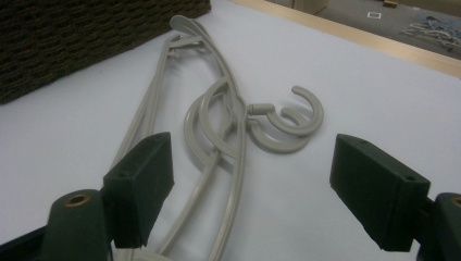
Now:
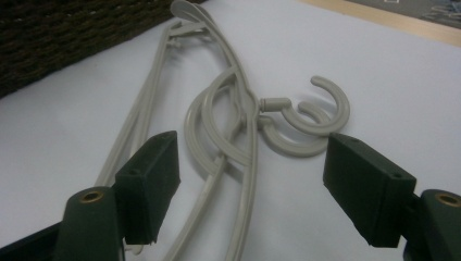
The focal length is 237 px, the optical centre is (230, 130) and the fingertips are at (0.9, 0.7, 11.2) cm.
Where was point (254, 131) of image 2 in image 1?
[243, 131]
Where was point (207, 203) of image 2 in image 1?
[203, 190]
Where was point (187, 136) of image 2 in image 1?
[186, 134]
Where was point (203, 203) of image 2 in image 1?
[199, 192]
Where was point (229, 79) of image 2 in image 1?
[223, 87]
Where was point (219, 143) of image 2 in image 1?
[213, 140]
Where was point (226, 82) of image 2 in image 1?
[220, 89]
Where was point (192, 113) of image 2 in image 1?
[191, 115]
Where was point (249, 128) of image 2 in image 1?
[239, 129]
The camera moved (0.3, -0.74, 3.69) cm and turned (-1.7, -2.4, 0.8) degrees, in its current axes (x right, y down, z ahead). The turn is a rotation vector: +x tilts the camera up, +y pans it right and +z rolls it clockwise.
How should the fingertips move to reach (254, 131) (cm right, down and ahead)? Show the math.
Same point in image 1: (243, 131)
Lens distortion: small
Without the rotation = (243, 131) rotated by (1.7, 2.4, -0.8) degrees = (253, 124)
Parallax in y = 124 − 131 = -7 px, too small to triangulate
Depth ≈ 20.7 cm
Right of the camera = (x − centre x) × depth ÷ focal length = (254 − 230) × 20.7 ÷ 237 = 2.1 cm
Down from the camera = (y − centre y) × depth ÷ focal length = (131 − 130) × 20.7 ÷ 237 = 0.1 cm
Offset = (right, down, depth) − fingertips = (2.1, 0.1, 20.7) − (0.9, 0.7, 11.2) = (1.2, -0.6, 9.5) cm
Between the fingers? no
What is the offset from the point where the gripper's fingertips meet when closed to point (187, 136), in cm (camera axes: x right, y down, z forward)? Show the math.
Same point in image 1: (186, 134)
Lens distortion: small
Without the rotation = (186, 134) rotated by (1.7, 2.4, -0.8) degrees = (196, 128)
Parallax in x = 196 − 187 = 9 px, too small to triangulate
Depth ≈ 21.1 cm
Right of the camera = (x − centre x) × depth ÷ focal length = (187 − 230) × 21.1 ÷ 237 = -3.8 cm
Down from the camera = (y − centre y) × depth ÷ focal length = (136 − 130) × 21.1 ÷ 237 = 0.5 cm
Offset = (right, down, depth) − fingertips = (-3.8, 0.5, 21.1) − (0.9, 0.7, 11.2) = (-4.7, -0.2, 9.9) cm
Between the fingers? no
